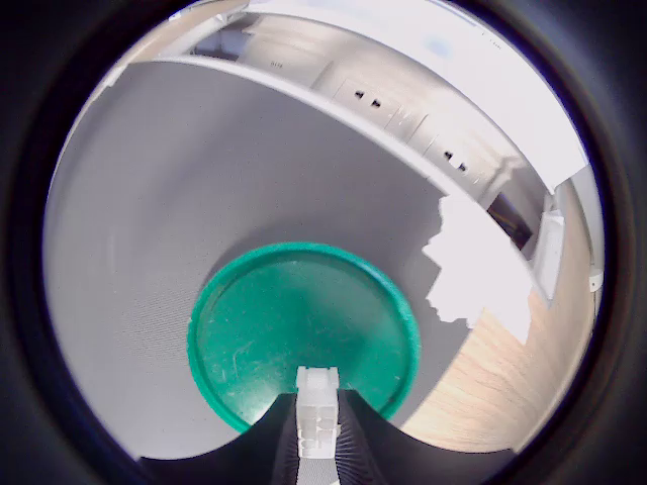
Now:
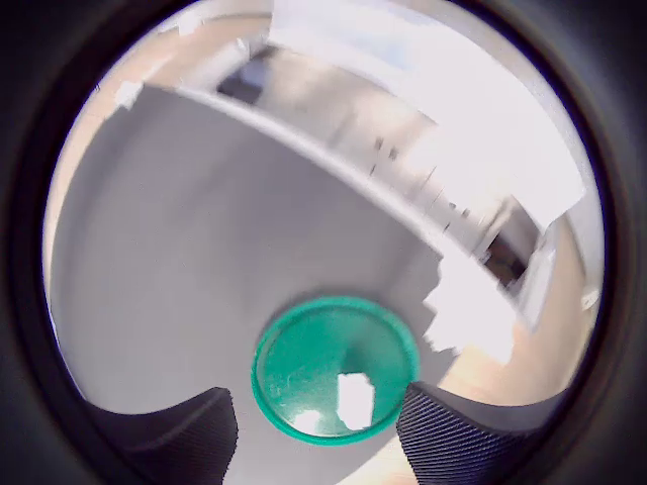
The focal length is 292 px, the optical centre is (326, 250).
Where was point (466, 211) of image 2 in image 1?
[463, 165]
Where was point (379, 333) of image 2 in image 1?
[362, 295]
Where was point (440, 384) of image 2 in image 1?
[450, 368]
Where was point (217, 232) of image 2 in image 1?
[161, 171]
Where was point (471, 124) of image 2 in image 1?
[462, 69]
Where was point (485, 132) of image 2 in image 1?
[479, 78]
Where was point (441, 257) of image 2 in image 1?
[443, 194]
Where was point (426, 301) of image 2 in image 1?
[426, 250]
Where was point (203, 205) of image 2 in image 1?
[152, 145]
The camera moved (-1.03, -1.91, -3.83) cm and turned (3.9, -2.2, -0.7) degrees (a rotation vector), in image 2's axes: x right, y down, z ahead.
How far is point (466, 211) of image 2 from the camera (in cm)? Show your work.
In image 1: (463, 165)
Lens distortion: too large to triangulate
Estimated depth ≈ 24.6 cm
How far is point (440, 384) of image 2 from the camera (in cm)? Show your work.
In image 1: (450, 368)
Lens distortion: too large to triangulate
Estimated depth ≈ 13.8 cm
